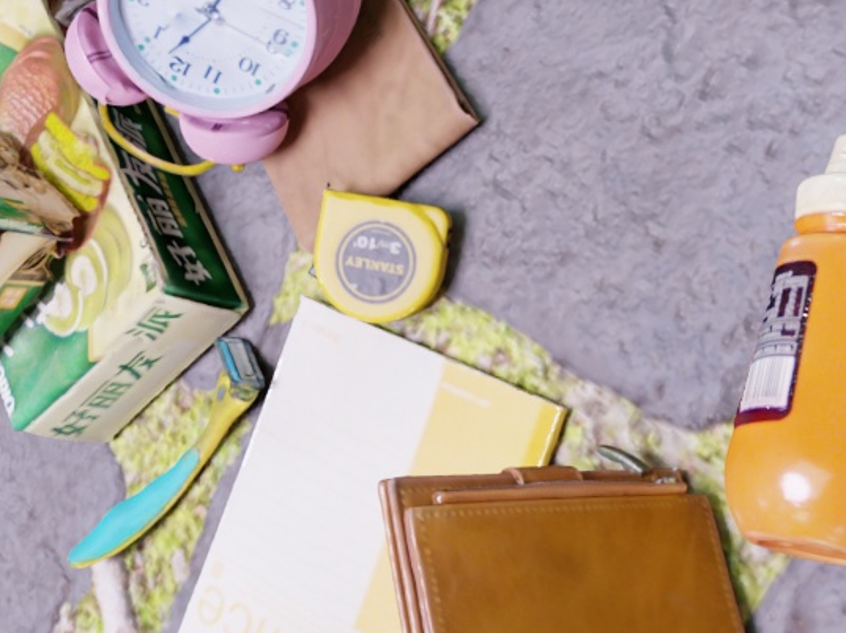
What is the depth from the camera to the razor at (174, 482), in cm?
67.4
